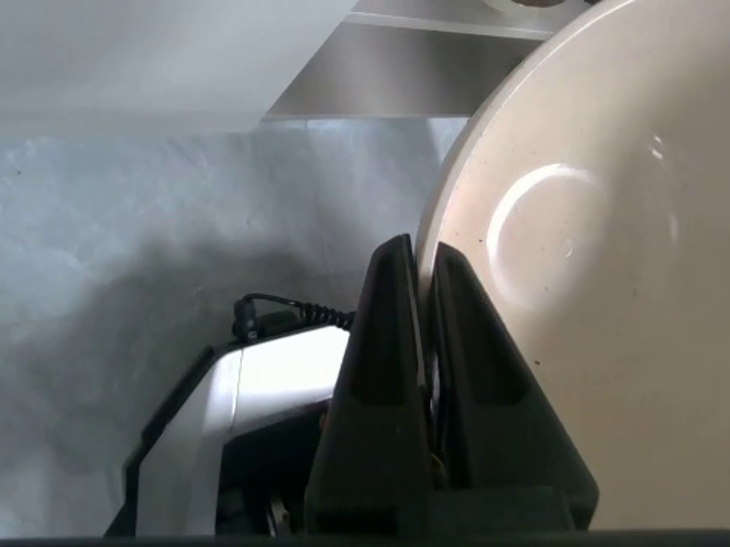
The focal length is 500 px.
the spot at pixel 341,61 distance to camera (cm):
74.0
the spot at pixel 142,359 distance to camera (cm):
73.1
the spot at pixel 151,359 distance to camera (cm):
73.7
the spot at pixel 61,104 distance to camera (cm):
49.2
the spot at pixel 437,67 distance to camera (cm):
81.4
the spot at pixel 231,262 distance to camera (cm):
79.3
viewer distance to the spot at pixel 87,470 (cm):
70.0
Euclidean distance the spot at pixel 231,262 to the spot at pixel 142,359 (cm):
19.5
